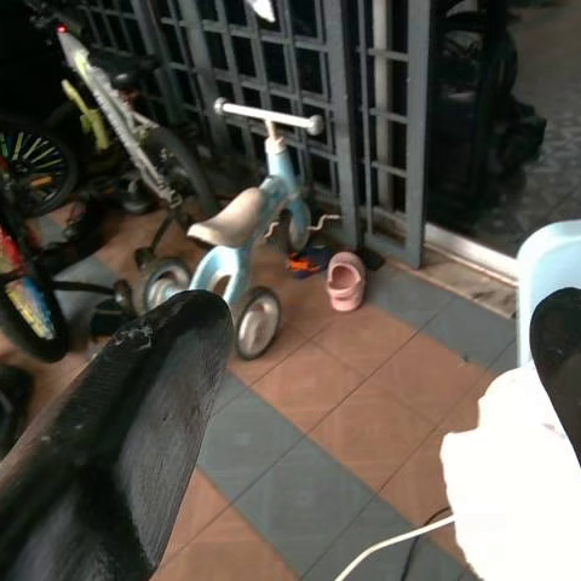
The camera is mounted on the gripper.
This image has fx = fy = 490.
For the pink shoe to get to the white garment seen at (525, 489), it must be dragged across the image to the right.
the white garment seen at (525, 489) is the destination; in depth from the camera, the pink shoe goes closer
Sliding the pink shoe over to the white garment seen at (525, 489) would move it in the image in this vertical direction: down.
